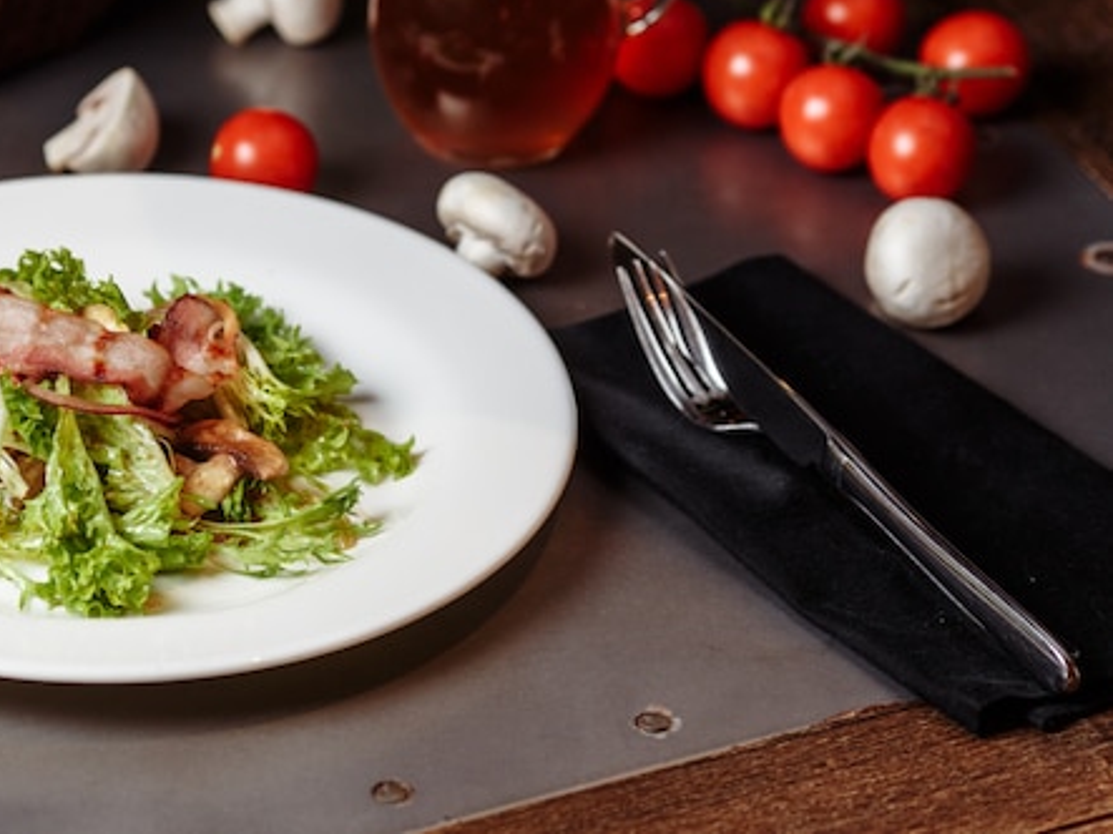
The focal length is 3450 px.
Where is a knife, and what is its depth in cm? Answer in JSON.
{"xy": [875, 496], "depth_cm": 98.4}
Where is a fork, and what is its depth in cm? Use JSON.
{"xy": [852, 473], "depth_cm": 99.4}
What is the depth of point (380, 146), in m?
1.24
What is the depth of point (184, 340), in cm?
101.0
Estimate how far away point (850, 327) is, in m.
1.11
